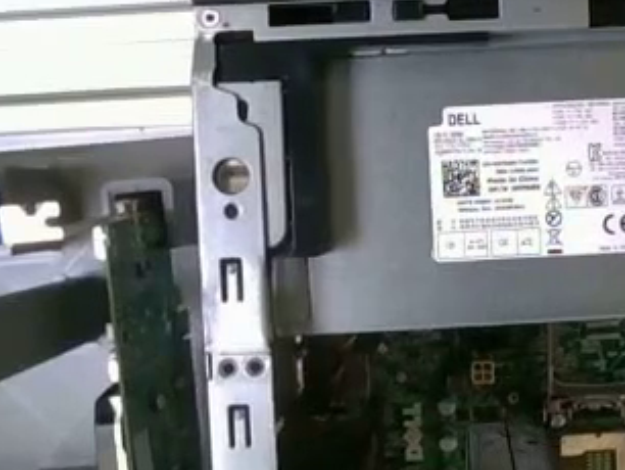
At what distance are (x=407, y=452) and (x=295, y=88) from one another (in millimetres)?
212

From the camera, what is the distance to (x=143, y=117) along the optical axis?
1.289 feet

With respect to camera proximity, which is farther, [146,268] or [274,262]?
[146,268]

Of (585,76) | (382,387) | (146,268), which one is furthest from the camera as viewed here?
(382,387)

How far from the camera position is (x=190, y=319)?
0.390 m

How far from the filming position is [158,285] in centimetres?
34.7

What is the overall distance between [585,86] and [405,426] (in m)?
0.204

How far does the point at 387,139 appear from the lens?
0.221 metres

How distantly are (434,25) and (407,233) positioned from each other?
0.185ft

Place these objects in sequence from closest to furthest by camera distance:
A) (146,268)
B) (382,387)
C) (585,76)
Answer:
(585,76) < (146,268) < (382,387)

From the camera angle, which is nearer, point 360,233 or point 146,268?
point 360,233

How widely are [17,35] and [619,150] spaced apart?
0.299 meters

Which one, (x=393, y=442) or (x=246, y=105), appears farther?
(x=393, y=442)

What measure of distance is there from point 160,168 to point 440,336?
15.0cm

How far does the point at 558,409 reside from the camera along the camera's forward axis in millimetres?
352

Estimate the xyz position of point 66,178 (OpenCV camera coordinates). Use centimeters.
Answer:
(-11.1, -2.6, 39.4)

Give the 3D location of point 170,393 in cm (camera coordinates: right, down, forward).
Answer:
(-5.7, 6.5, 35.2)

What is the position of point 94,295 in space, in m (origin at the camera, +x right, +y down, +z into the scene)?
(-0.098, 0.027, 0.395)

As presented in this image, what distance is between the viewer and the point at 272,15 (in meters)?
0.213

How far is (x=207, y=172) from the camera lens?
0.699ft

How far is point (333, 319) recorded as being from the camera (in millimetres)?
226

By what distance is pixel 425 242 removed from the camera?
22.1 centimetres

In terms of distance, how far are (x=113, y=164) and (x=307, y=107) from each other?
194 millimetres
